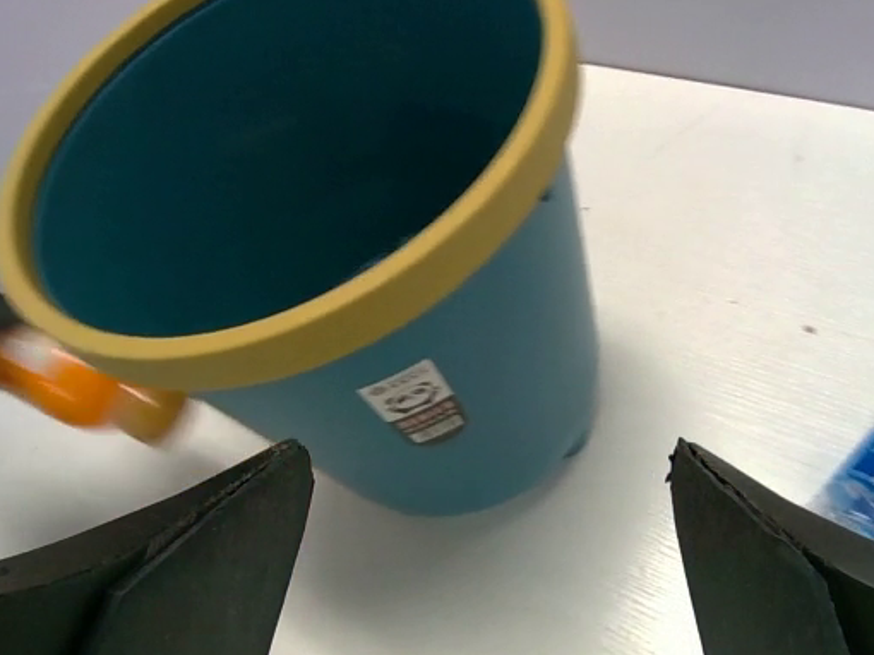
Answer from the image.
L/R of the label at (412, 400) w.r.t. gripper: left
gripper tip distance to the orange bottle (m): 0.343
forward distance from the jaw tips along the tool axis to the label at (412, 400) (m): 0.090
